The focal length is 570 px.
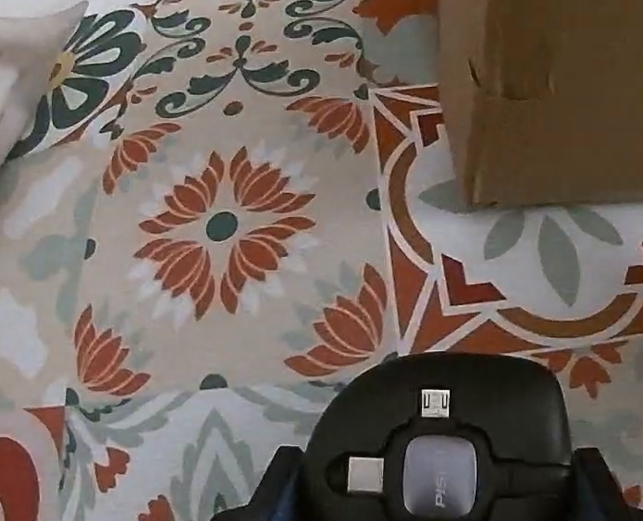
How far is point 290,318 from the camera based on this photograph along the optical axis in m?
0.147

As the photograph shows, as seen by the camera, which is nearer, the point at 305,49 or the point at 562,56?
the point at 562,56

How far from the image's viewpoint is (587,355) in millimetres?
130

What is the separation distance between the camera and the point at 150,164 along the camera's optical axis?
185mm

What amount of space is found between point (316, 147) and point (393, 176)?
0.027 m

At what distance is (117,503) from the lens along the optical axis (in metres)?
0.128

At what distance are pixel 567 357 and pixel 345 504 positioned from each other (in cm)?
6.9

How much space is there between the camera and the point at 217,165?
17.9 cm

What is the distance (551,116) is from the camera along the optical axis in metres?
0.115

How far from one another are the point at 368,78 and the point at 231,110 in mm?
48

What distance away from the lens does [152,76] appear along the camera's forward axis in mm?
211

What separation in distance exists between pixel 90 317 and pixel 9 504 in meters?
0.059

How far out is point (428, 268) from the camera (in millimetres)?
149

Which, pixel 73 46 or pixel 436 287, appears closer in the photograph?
pixel 436 287

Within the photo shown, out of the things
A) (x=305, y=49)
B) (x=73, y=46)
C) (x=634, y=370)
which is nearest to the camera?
(x=634, y=370)

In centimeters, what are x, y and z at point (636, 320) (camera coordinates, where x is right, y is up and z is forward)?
(8.2, -1.5, 13.2)

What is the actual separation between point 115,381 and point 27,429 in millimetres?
32

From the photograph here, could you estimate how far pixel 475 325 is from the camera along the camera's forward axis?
139 millimetres

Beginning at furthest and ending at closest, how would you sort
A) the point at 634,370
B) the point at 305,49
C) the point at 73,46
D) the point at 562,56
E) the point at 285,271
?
the point at 73,46, the point at 305,49, the point at 285,271, the point at 634,370, the point at 562,56

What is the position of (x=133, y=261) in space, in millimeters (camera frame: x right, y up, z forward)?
(-57, 0, 165)

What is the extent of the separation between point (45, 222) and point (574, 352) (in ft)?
0.559

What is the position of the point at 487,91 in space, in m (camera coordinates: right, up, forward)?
(0.034, 0.036, 0.114)

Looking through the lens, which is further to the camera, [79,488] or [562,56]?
[79,488]
